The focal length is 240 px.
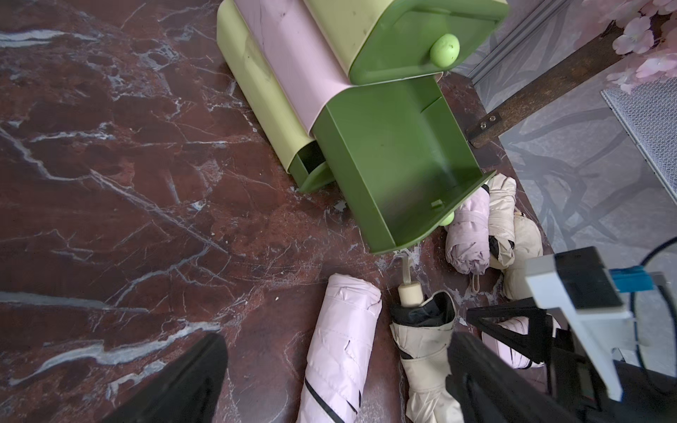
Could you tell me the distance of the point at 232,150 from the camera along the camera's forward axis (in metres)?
0.289

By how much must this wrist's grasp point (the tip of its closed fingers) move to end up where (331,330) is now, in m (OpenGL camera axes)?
(-0.005, -0.058, -0.134)

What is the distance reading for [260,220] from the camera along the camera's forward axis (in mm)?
274

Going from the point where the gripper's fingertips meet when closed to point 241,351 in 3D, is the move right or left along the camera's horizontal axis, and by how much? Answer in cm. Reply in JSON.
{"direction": "left", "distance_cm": 9.0}

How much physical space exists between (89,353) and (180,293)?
6.6 cm

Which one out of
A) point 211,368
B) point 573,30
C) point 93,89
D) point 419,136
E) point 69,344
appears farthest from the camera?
point 573,30

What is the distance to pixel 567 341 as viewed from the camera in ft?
0.675

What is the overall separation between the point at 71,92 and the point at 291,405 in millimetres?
358

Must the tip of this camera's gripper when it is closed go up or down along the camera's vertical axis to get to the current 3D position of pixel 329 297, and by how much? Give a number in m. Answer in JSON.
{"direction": "down", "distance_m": 0.035}

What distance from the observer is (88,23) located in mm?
266

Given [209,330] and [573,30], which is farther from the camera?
[573,30]

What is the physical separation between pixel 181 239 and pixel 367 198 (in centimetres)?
18.4

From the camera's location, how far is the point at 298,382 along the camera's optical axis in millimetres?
234

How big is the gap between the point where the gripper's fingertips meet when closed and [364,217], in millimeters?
134

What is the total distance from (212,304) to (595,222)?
0.806m

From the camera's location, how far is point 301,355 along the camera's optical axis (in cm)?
24.4

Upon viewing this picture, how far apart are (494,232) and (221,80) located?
1.580 feet

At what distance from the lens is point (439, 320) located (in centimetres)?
26.6

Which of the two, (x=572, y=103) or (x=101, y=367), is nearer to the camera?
(x=101, y=367)

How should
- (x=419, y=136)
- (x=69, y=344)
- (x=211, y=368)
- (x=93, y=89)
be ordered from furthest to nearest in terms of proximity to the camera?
(x=419, y=136)
(x=93, y=89)
(x=69, y=344)
(x=211, y=368)

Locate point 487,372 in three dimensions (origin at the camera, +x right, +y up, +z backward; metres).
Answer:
(0.045, -0.046, -0.071)

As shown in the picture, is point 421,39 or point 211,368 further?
point 421,39

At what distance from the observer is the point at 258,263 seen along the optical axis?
10.08 inches

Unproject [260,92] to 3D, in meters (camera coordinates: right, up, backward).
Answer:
(-0.087, 0.124, -0.268)

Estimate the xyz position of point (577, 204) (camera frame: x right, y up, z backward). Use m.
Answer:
(0.596, 0.014, -0.585)

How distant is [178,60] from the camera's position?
0.299m

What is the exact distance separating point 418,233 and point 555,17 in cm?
78.2
